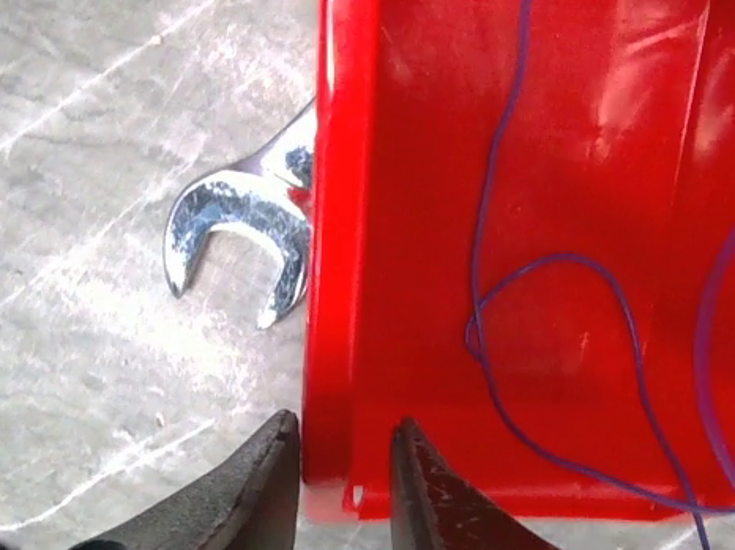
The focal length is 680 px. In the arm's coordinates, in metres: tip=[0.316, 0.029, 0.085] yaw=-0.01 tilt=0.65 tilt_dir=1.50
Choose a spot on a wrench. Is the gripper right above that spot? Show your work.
Wrench: pixel (248, 199)
Where the gripper would land: (345, 426)
Gap right in the image ≈ -0.029 m
Gap up in the image ≈ 0.047 m
Image right, in the arm's axes = (cos(yaw), sin(yaw)) = (cos(-0.01), sin(-0.01)) = (1.000, -0.010)
Image up, in the arm's axes = (-sin(yaw), cos(yaw)) = (0.010, 1.000)
Move = gap right × image right + gap up × image up = -0.029 × (1.000, -0.010) + 0.047 × (0.010, 1.000) = (-0.029, 0.047) m
New position = tip + move = (0.316, 0.029) + (-0.029, 0.047) = (0.287, 0.076) m
Length of the move = √((-0.029)² + 0.047²) = 0.055 m
Lined up (within 0.02 m)? 0.055 ≥ 0.02, so no
